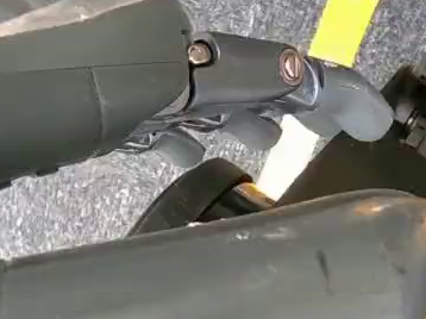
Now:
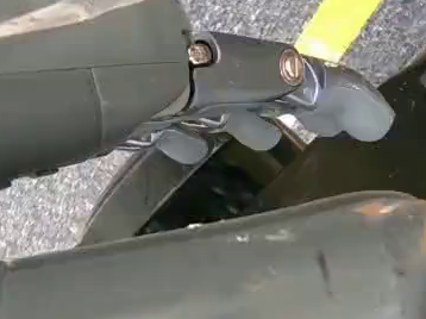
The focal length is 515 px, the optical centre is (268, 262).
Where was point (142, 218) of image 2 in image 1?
hidden
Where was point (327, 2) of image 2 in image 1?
[317, 38]
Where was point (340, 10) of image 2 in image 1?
[331, 42]
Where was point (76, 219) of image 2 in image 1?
hidden
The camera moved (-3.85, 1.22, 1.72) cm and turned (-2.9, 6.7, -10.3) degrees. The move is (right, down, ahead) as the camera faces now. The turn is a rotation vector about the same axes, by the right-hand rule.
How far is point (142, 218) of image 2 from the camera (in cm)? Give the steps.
In image 1: hidden, so can't triangulate
Depth ≈ 20.1 cm
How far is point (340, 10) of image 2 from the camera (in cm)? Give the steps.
In image 1: (331, 42)
Lens distortion: small
Corrected for the turn = (331, 42) rotated by (2.9, -6.7, 10.3) degrees = (312, 23)
Shift in x = 312 - 340 = -28 px
Pixels from centre = 312 - 268 = 44 px
Depth = (focal length · move right - pixels from centre · move ahead) / shift = (515 · (-3.85) - 44 · 1.72) / (-28) = (-1982.75 - 75.68) / (-28) = -2058.43 / (-28) = 73.5 cm
